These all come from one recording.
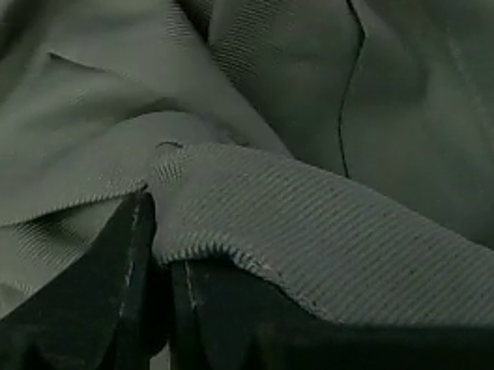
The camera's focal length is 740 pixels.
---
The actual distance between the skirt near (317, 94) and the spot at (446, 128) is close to 5.0 cm.
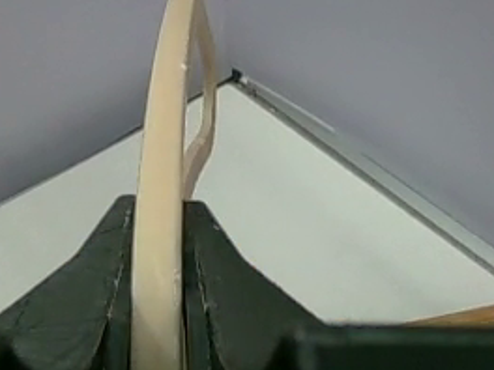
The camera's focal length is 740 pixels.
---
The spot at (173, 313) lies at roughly 10.7 cm from the camera.
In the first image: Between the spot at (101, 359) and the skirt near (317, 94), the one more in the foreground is the spot at (101, 359).
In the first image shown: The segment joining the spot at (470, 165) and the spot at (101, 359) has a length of 20.3 cm.
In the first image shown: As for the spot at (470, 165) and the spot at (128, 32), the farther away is the spot at (470, 165).
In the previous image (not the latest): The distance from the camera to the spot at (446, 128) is 25.3 cm.
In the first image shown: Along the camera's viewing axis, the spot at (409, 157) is 24.8 cm out.
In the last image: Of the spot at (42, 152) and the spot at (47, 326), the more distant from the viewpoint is the spot at (42, 152).
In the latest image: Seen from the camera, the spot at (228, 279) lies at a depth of 9.9 cm.
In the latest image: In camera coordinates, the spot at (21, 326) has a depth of 8.2 cm.
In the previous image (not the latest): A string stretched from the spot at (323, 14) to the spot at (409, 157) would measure 5.7 cm.
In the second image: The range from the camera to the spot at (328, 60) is 90.2 cm.
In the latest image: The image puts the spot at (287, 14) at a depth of 92.4 cm.
